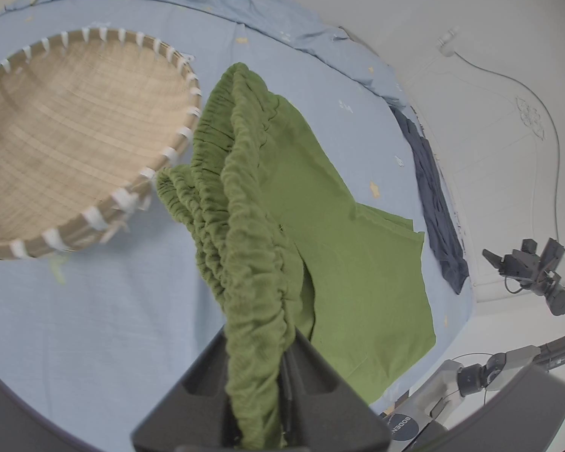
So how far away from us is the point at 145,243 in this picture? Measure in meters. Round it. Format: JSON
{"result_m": 0.16}
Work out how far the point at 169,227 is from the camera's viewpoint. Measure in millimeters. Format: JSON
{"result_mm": 173}
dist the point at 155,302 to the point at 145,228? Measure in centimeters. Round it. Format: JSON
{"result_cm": 7}
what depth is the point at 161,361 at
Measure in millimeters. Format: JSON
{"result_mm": 136}
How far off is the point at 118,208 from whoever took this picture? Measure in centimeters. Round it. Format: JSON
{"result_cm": 10}
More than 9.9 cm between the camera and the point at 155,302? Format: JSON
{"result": true}
